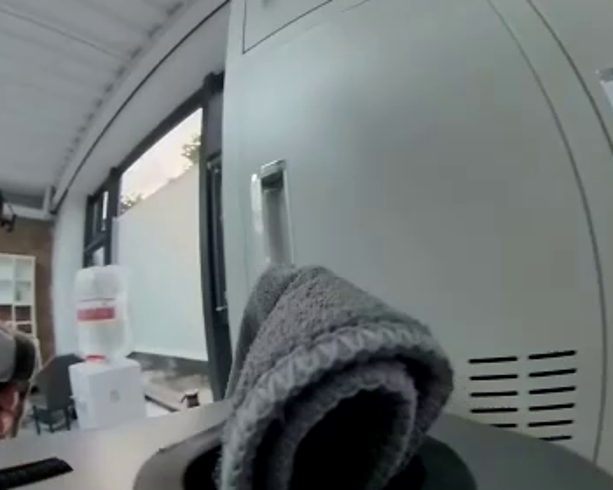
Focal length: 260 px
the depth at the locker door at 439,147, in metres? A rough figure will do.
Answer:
0.16
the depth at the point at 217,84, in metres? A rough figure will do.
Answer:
1.60
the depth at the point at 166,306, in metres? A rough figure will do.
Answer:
1.71
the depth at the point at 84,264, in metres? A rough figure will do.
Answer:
2.82
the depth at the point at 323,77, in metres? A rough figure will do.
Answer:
0.22
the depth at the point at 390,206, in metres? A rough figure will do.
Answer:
0.17
